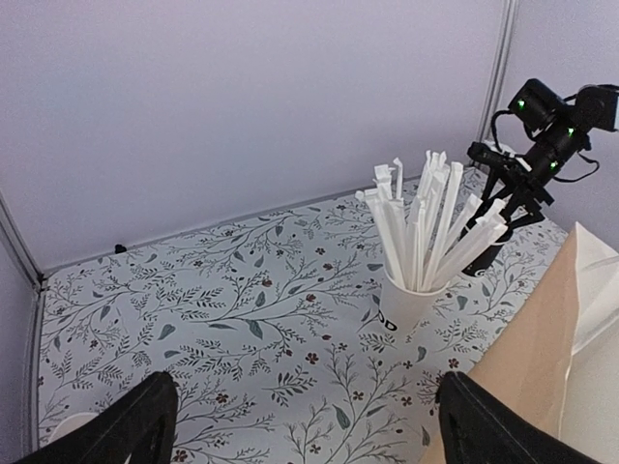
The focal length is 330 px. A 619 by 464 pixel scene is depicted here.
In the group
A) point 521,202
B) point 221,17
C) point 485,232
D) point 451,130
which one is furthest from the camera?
point 451,130

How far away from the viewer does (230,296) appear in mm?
489

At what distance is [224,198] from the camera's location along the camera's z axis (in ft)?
2.048

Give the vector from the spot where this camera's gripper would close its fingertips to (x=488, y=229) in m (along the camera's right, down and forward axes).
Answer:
(0.181, -0.049, 0.200)

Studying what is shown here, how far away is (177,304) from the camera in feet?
1.540

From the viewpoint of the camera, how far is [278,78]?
53.6 cm

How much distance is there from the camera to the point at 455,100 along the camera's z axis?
2.467ft

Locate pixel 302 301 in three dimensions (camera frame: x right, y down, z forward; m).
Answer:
(-0.007, 0.111, 0.488)

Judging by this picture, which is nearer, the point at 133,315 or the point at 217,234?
the point at 133,315

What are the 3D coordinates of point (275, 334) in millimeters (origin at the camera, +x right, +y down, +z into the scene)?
(-44, 149, 438)

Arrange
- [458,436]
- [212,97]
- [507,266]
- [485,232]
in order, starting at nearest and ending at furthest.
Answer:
[458,436], [485,232], [212,97], [507,266]

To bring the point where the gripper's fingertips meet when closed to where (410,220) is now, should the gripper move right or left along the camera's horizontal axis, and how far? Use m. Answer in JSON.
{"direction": "right", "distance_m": 0.103}

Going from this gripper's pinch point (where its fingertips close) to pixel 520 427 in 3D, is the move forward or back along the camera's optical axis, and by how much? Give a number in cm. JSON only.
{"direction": "back", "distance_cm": 3.8}

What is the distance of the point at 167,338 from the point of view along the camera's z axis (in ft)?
1.371

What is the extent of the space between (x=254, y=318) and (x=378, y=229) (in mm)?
233

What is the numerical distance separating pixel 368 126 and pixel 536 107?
1.198 ft

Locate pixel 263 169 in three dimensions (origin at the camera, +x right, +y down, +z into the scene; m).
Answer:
(-0.083, -0.111, 0.627)

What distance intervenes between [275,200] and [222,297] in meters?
0.261

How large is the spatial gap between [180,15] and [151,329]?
1.538ft

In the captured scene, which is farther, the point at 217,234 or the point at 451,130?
the point at 451,130

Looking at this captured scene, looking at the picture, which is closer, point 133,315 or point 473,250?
point 473,250

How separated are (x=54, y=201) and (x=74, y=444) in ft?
1.875

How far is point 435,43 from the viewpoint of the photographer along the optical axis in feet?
2.068

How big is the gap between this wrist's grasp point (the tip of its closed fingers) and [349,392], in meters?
0.322

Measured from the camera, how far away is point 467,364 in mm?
397

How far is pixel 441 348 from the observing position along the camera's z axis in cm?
42.1

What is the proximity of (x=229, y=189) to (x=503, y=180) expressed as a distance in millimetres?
490
